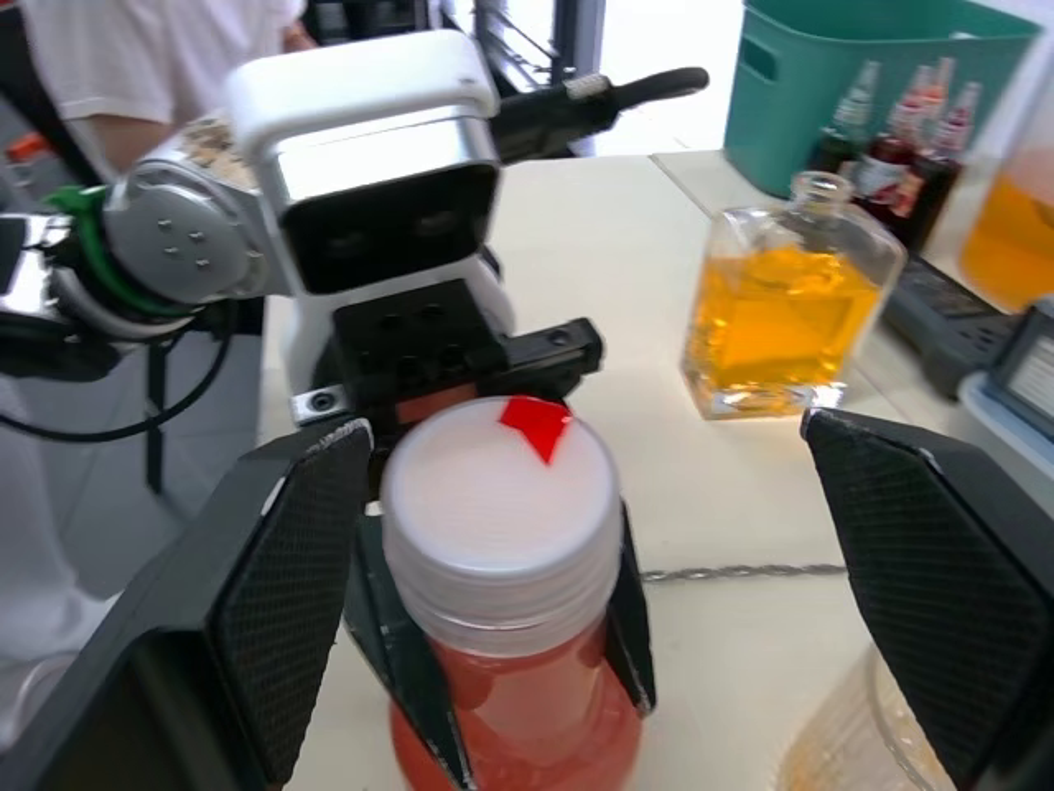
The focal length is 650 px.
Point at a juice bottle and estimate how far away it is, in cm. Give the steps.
Position in the image: (503, 518)
Edge pixels: (406, 608), (611, 589)
Apparent size = √((611 - 406)² + (608 - 589)²) = 206 px
Real size ≈ 3.4 cm
Depth = focal length × real size / apparent size = 650 × 3.4 / 206 = 10.7 cm
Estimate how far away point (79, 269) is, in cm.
25.1
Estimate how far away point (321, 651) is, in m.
0.078
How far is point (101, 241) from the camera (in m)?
0.241
